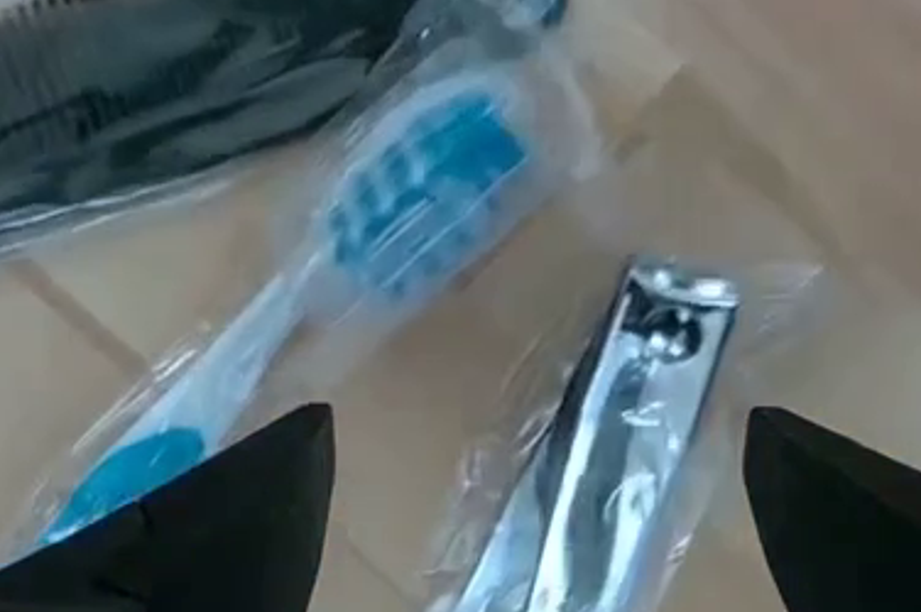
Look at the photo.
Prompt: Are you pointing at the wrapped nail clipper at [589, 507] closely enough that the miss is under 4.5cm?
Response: Yep

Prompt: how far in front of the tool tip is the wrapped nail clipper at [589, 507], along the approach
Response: 8mm

